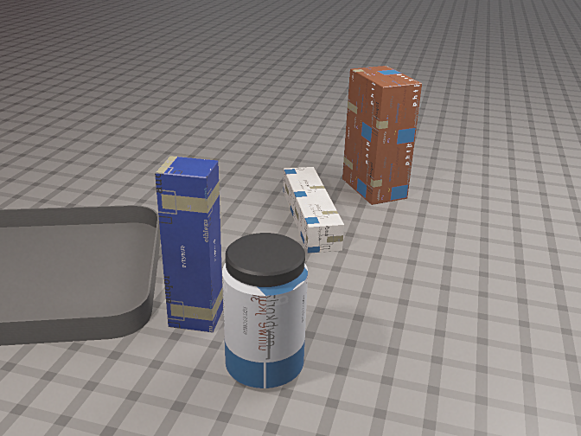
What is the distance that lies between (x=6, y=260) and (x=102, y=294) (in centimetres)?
14.7

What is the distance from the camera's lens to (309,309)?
693mm

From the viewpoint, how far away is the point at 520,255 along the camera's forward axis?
804mm

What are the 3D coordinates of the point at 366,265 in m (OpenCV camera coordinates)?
(0.094, 0.059, 0.775)

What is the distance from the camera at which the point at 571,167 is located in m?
1.062

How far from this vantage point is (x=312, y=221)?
31.09 inches

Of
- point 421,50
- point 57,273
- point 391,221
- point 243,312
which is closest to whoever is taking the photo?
point 243,312

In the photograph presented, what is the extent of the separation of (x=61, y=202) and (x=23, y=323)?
31.5 cm

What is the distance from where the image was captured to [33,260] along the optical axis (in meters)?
0.761

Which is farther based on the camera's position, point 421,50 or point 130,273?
point 421,50

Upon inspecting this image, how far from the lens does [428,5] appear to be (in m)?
2.422

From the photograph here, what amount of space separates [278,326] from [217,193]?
0.491 feet

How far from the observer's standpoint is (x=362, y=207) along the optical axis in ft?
2.994

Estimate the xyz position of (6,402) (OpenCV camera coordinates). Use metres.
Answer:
(-0.254, 0.165, 0.562)

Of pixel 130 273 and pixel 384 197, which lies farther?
pixel 384 197

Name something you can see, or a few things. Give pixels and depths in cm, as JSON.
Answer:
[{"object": "box", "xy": [190, 241], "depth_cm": 60.4}, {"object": "jar", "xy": [264, 309], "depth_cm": 53.3}]

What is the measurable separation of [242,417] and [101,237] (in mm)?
362

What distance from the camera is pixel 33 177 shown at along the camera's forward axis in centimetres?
97.2
